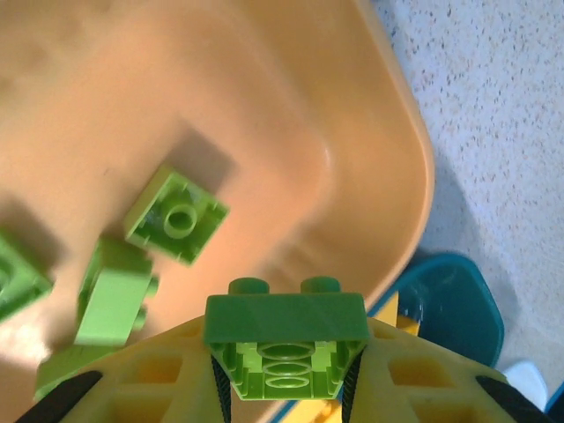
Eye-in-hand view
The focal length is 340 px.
Which is the more faraway one, the green lego @ column 286, row 320 or the spot at column 199, row 231?
=> The spot at column 199, row 231.
What's the camera depth reading for the spot at column 462, row 178?
=> 26.7 cm.
Tell me the distance between the camera and the spot at column 560, row 261.
=> 40.4 cm.
Is it the spot at column 101, row 84 or the spot at column 376, row 233 that's closer to the camera?
=> The spot at column 101, row 84.
How far is the green lego @ column 286, row 320 to the spot at column 376, row 233?
=> 11.3 cm.
Work out how much farther the spot at column 488, row 26 lies from the camera than the spot at column 199, row 143 does.
=> 6.7 cm.
what's the real distance the spot at column 199, row 231 to the spot at column 560, row 261
=> 44.8 cm.
